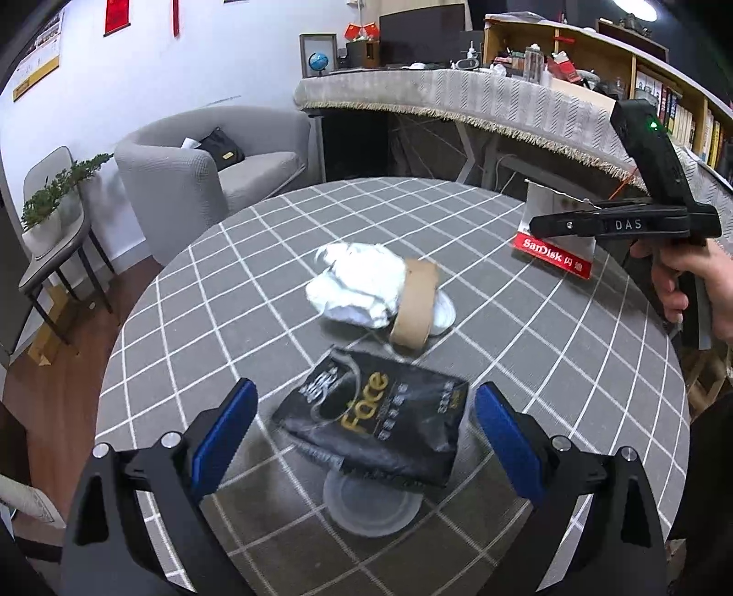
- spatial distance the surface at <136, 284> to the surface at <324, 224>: 1296 millimeters.
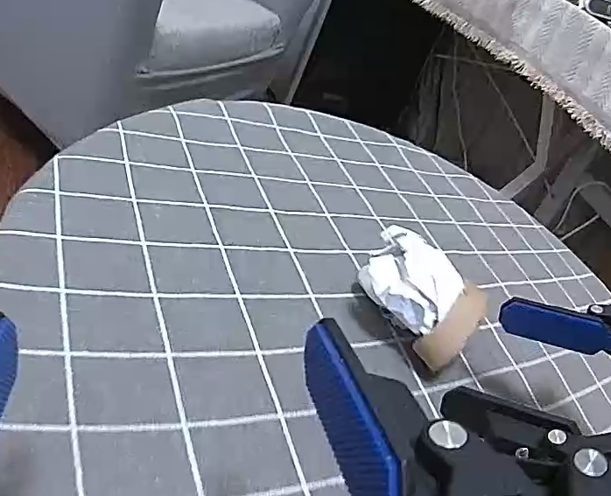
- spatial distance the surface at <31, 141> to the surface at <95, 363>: 1057 millimeters.
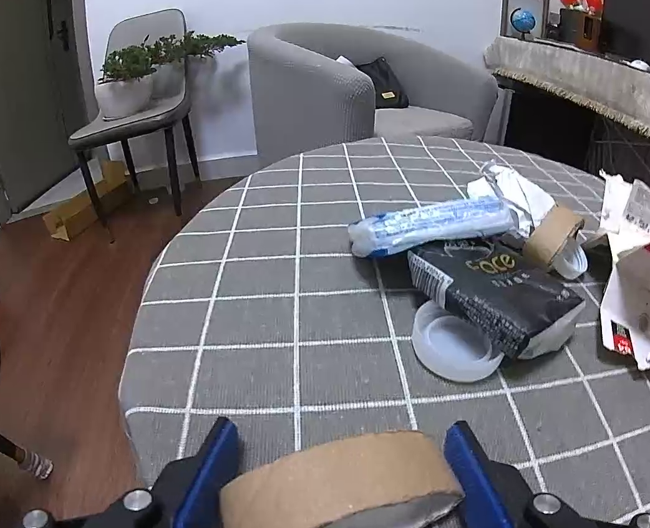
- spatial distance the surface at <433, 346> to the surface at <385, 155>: 241 millimeters.
